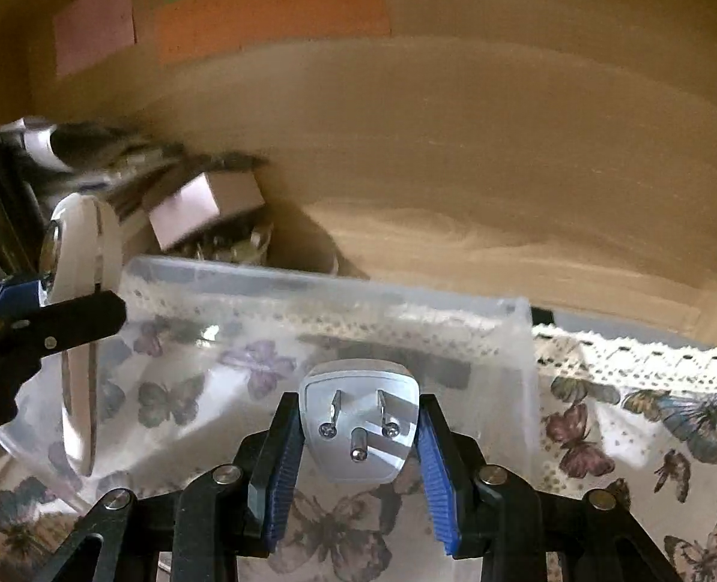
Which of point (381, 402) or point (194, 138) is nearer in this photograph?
point (381, 402)

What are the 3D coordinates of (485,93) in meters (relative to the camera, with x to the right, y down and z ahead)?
(0.087, -0.137, 0.220)

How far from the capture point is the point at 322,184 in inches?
11.81

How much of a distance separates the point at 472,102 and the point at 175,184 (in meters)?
0.227

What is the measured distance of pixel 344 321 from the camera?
0.266 meters

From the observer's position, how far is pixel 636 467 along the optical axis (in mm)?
160

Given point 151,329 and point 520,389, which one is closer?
point 520,389

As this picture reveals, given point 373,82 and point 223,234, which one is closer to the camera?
point 373,82

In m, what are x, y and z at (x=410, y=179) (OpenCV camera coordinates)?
(0.040, -0.086, 0.277)

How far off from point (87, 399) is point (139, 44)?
0.314 m

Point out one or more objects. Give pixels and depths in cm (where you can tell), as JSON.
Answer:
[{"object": "clear bin", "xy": [516, 350]}, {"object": "white plug adapter", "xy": [359, 422], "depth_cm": 10.6}]

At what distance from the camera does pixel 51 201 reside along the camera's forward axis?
22.5cm

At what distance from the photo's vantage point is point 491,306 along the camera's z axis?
18.6 centimetres

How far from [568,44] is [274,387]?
0.997 ft

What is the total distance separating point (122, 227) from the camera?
0.253 m

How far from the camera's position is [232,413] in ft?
0.702

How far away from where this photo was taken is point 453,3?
18.5 cm

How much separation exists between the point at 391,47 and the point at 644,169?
205 millimetres
